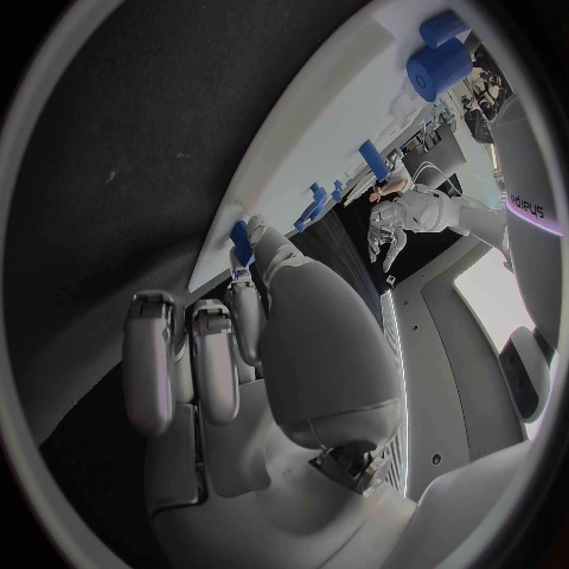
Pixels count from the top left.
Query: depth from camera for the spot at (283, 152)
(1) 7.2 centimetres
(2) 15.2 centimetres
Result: (1) 7.2 centimetres
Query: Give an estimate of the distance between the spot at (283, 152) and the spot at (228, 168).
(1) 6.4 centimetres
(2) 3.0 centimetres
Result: (2) 3.0 centimetres
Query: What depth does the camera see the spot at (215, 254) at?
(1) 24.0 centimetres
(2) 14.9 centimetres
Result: (2) 14.9 centimetres
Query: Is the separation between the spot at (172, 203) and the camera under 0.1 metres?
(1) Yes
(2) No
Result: (1) Yes
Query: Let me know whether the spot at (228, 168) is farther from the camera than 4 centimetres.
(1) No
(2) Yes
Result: (2) Yes
